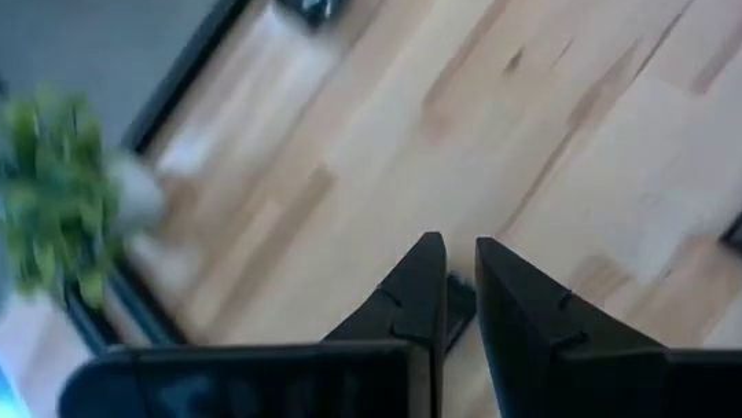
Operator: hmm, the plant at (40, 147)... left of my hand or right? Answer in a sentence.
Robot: In this image, the plant at (40, 147) sits on the gripper's left.
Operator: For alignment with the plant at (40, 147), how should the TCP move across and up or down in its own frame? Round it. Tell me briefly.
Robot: It's 0.32m left and 0.04m down.
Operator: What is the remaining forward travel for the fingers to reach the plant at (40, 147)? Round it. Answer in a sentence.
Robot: The remaining forward travel before the fingers are even with the plant at (40, 147) is 0.24m.
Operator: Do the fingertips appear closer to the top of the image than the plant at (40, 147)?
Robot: No.
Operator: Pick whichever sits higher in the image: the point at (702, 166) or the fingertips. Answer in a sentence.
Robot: In the image, the point at (702, 166) appears higher than the fingertips.
